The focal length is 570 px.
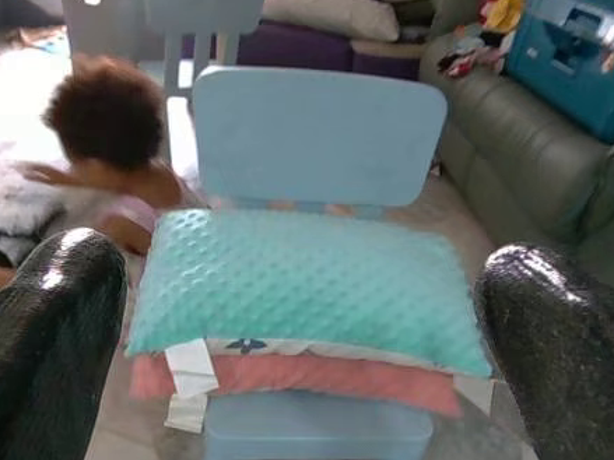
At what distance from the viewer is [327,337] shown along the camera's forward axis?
27.72 inches

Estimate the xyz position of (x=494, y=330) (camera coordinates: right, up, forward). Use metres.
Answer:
(0.032, -0.017, 0.102)

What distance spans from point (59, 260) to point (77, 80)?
95.3 centimetres

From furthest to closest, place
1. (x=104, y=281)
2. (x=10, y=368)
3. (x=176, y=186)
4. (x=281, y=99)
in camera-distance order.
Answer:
1. (x=176, y=186)
2. (x=281, y=99)
3. (x=104, y=281)
4. (x=10, y=368)

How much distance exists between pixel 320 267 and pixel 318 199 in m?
0.20

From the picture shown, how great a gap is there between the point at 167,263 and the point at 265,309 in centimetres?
14.3

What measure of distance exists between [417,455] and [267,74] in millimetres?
572

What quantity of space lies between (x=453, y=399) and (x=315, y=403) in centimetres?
18.4

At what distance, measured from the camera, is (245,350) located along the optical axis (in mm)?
704

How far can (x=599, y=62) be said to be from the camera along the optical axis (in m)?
1.36

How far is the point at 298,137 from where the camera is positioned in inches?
34.27

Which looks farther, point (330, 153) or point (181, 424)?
point (330, 153)

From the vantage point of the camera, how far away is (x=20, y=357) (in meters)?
0.06

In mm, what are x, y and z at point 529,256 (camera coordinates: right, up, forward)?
(38, -4, 100)

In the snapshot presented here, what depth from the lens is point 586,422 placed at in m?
0.07

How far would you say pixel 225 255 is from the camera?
2.395 ft

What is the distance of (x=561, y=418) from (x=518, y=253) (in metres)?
0.03

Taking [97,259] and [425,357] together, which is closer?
[97,259]

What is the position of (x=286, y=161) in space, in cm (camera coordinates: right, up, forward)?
(-3.3, 10.6, 88.0)

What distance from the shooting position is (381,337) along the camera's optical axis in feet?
2.33

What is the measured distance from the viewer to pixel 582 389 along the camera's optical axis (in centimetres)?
7.6

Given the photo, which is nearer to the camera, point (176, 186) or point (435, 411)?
point (435, 411)

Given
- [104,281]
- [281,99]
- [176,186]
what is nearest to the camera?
[104,281]
